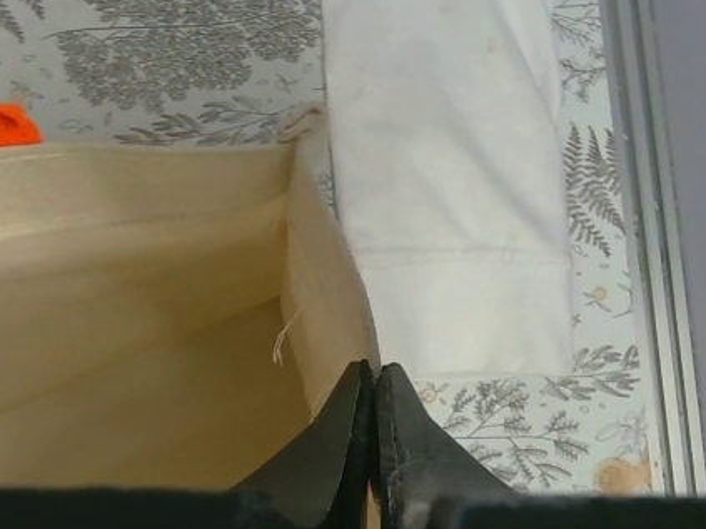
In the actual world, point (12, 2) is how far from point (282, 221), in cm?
29.3 cm
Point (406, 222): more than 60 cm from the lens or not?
no
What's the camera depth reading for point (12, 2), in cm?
38.3 cm
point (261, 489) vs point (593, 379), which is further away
point (593, 379)
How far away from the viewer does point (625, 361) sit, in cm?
43.0 cm
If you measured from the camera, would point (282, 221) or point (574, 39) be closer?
point (282, 221)
